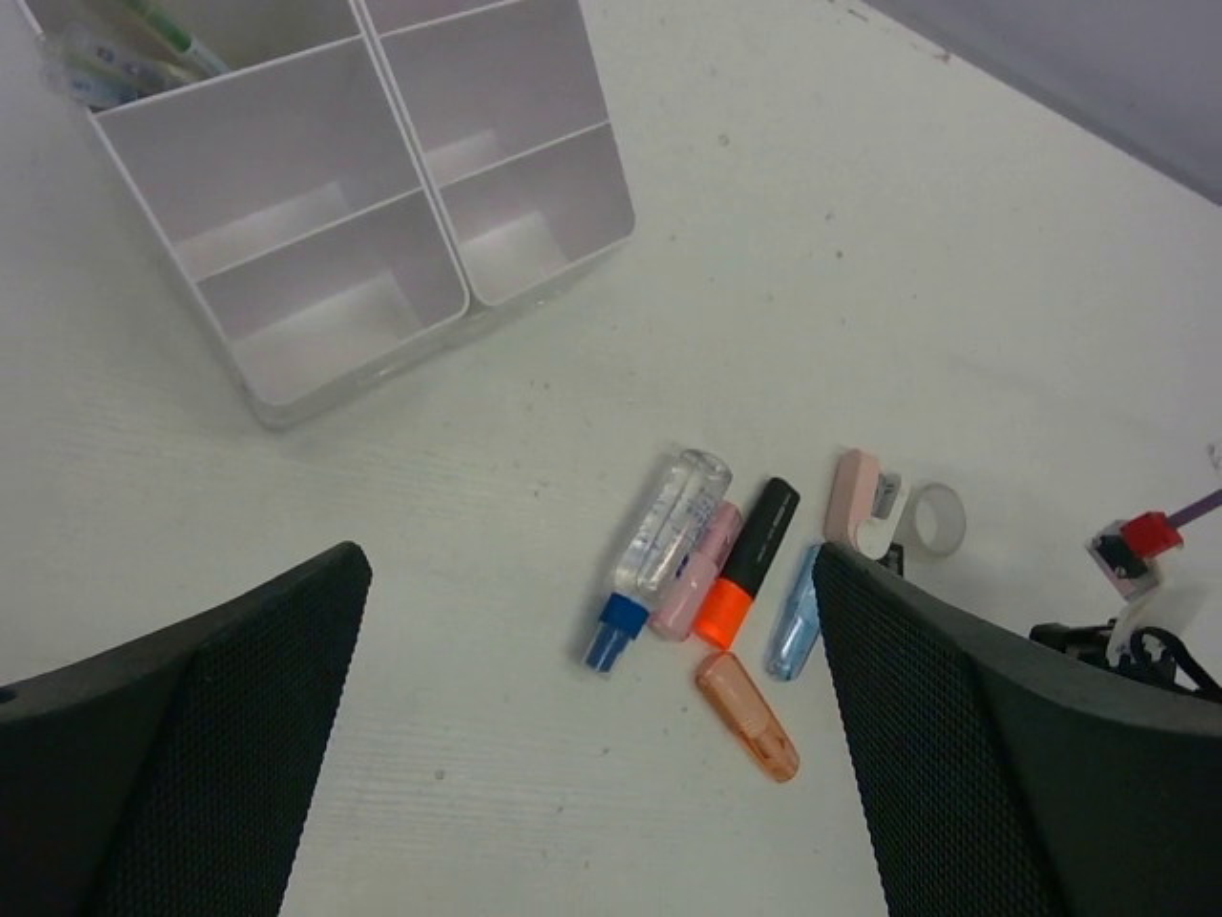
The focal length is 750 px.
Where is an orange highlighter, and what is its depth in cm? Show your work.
Pixel: (722, 612)
Edge pixels: (708, 641), (787, 484)
Size in pixels = sqrt((787 - 708)**2 + (641 - 484)**2) = 176 px
Physical size ~ 10.5 cm
Distance from the camera = focal length * physical size / size in pixels = 750 * 10.5 / 176 = 44.7 cm
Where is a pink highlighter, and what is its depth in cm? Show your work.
Pixel: (673, 619)
Edge pixels: (663, 637), (739, 512)
Size in pixels = sqrt((739 - 663)**2 + (637 - 512)**2) = 146 px
Physical size ~ 8.5 cm
Distance from the camera = focal length * physical size / size in pixels = 750 * 8.5 / 146 = 43.7 cm
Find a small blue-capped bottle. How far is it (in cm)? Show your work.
Pixel: (694, 488)
Edge pixels: (594, 668), (710, 455)
Size in pixels = sqrt((710 - 594)**2 + (668 - 455)**2) = 243 px
Physical size ~ 12.8 cm
Distance from the camera = focal length * physical size / size in pixels = 750 * 12.8 / 243 = 39.5 cm
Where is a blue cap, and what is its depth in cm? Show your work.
Pixel: (621, 619)
Edge pixels: (593, 667), (633, 600)
Size in pixels = sqrt((633 - 593)**2 + (667 - 600)**2) = 78 px
Physical size ~ 3.9 cm
Distance from the camera = focal length * physical size / size in pixels = 750 * 3.9 / 78 = 37.5 cm
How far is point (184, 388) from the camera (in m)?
0.329
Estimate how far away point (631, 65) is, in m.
0.451
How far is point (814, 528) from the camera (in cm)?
46.4
